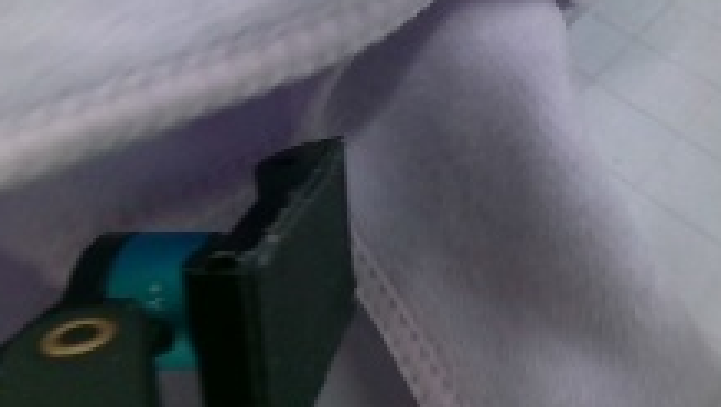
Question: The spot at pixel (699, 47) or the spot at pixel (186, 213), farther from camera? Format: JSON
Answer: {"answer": "spot at pixel (699, 47)"}

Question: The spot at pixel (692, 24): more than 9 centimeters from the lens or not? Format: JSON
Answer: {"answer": true}

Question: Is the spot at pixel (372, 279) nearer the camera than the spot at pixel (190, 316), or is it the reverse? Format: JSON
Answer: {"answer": "spot at pixel (190, 316)"}

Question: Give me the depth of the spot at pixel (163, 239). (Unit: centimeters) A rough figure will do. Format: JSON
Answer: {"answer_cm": 8}

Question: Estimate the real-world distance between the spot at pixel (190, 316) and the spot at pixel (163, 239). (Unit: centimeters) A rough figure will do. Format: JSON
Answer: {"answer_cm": 1}

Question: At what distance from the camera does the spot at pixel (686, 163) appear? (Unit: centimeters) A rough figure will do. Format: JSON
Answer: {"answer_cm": 15}

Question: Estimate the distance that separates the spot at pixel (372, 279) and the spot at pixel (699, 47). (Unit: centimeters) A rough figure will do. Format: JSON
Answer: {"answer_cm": 11}

